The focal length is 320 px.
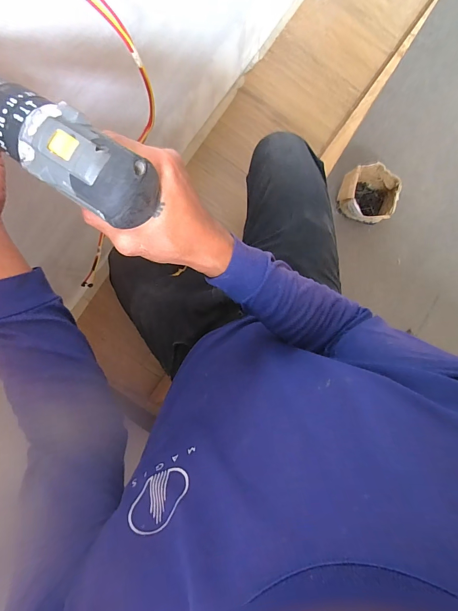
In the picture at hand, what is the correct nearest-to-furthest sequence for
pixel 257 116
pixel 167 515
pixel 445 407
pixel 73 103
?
1. pixel 445 407
2. pixel 167 515
3. pixel 73 103
4. pixel 257 116

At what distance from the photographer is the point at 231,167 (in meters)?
0.856

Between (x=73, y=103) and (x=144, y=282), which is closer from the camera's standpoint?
(x=73, y=103)

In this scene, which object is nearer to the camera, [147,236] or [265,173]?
[147,236]

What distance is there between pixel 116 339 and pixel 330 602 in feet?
2.606

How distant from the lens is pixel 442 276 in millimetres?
929

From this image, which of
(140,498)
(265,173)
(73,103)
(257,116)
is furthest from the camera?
(257,116)

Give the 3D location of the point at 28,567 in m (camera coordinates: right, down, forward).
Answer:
(-0.151, 0.197, 0.237)

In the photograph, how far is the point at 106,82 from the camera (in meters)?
0.465

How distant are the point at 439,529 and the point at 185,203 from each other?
262 millimetres

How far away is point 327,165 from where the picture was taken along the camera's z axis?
0.874 metres

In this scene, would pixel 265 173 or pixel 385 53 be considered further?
pixel 385 53

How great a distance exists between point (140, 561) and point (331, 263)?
1.603 feet

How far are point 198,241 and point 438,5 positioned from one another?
1241mm

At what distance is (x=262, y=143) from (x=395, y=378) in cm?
55.5

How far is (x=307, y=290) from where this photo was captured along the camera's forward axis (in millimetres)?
345

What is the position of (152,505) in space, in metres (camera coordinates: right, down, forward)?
(-0.061, 0.158, 0.248)

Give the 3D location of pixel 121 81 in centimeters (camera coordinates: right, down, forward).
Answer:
(-16.5, -34.4, 48.4)

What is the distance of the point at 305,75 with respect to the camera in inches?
35.64

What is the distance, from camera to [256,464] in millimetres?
234

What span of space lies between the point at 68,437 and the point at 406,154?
1041 mm

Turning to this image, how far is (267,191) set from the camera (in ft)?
1.991

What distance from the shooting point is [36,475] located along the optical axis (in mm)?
292
